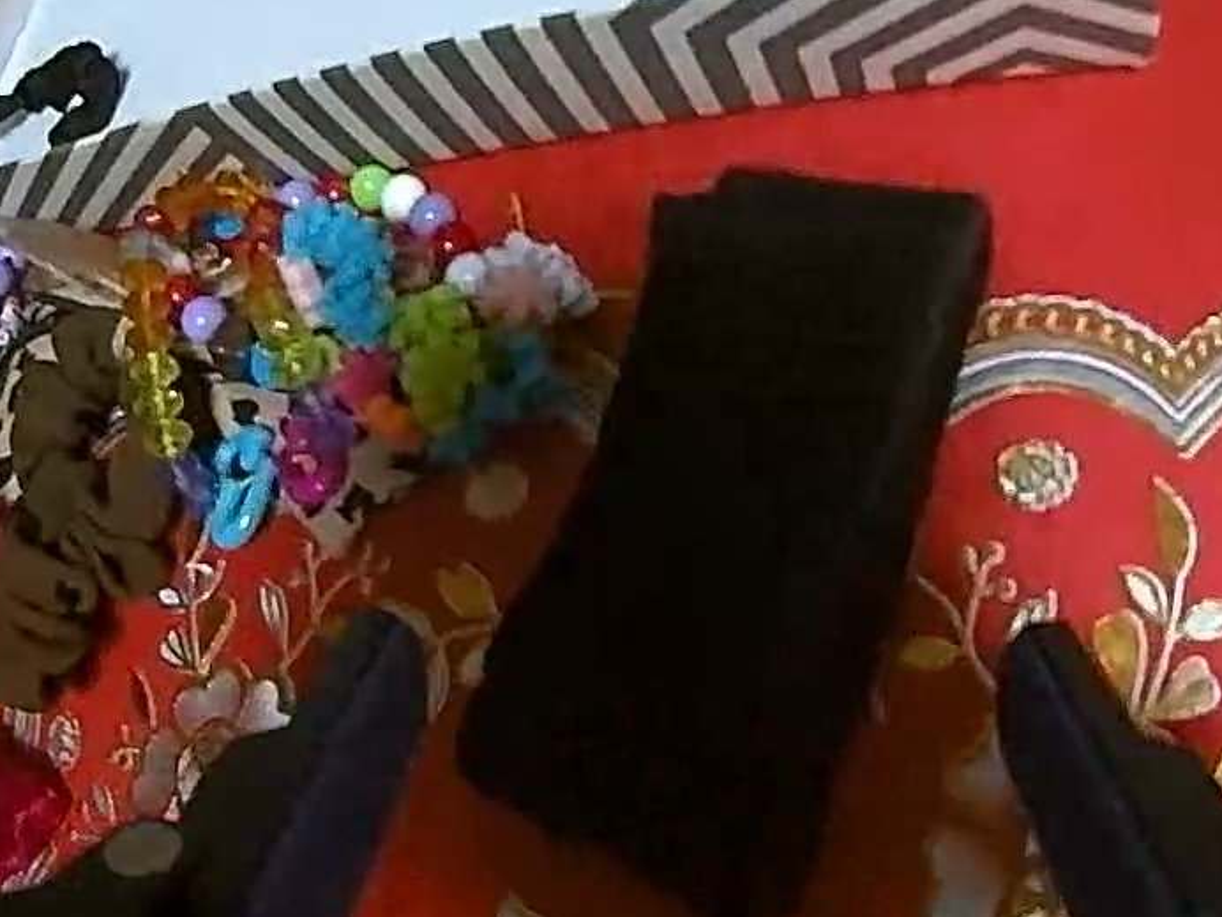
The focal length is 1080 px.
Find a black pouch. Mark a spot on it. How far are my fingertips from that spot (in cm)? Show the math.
Where the fingertips would meet: at (710, 652), depth ~ 12.9 cm
Black pouch: at (730, 527), depth ~ 14.1 cm
Forward = object depth - fingertip depth = 14.1 - 12.9 = 1.2 cm
Right of the fingertips ~ 0.3 cm
Down from the fingertips ~ -1.4 cm
Distance = sqrt(forward**2 + right**2 + down**2) = sqrt(1.2**2 + 0.3**2 + (-1.4)**2) = 1.9 cm
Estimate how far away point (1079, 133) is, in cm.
17.9
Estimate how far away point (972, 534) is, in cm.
15.7
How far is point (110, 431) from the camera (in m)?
0.211
